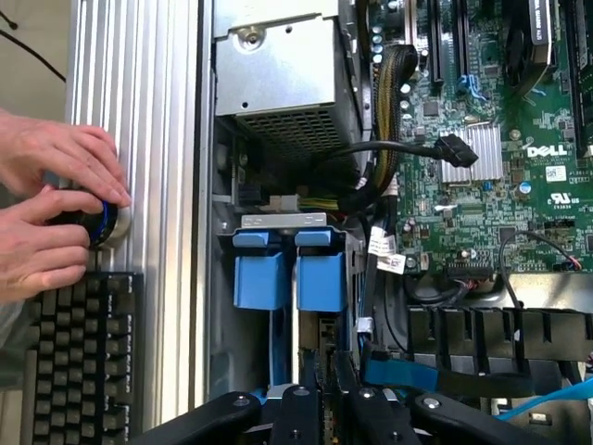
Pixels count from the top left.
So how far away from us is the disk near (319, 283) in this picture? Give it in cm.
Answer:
17.6
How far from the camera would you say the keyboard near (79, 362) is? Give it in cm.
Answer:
35.3
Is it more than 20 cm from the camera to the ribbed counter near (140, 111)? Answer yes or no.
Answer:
yes
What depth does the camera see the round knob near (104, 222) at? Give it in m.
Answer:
0.368
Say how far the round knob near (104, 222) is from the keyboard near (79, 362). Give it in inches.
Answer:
5.4
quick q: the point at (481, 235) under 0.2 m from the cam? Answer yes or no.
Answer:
no
